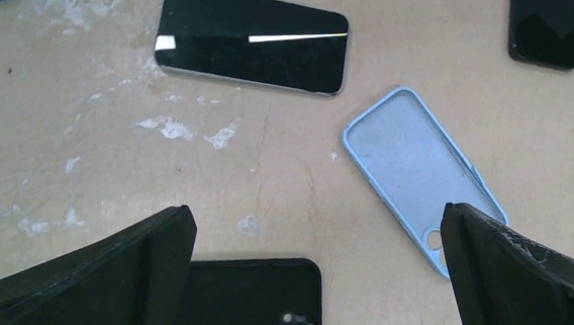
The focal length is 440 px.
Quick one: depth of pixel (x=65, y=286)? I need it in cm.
8.6 centimetres, roughly.
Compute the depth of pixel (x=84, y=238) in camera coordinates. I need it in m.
It's 0.327 metres away.
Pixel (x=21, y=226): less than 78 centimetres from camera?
Yep
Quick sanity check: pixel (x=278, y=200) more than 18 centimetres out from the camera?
Yep
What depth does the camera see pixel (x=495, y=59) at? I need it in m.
I'd estimate 0.361 metres.
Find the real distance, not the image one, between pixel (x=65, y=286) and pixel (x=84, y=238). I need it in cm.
I'd say 26.2 centimetres.
